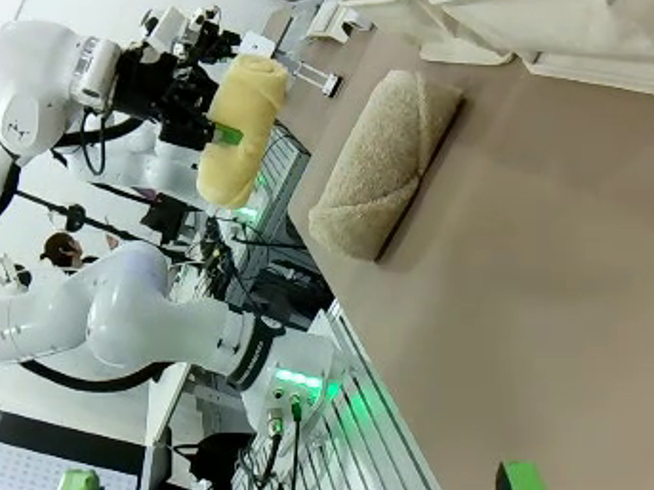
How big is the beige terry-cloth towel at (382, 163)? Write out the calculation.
True size ≈ 20.4 cm
Opposite edges: (337, 251), (426, 80)
Size in the image = sqrt((426 - 337)^2 + (251 - 80)^2) = 193 px
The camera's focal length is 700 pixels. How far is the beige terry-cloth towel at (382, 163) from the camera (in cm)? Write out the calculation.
Distance = focal length * true size / size in the image = 700 * 20.4 / 193 = 74.0 cm
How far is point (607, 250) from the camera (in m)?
0.42
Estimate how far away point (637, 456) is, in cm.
33.8
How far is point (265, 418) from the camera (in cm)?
113.1
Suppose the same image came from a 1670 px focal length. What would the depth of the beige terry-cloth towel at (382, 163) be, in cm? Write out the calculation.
Distance = focal length * true size / size in the image = 1670 * 20.4 / 193 = 176.5 cm
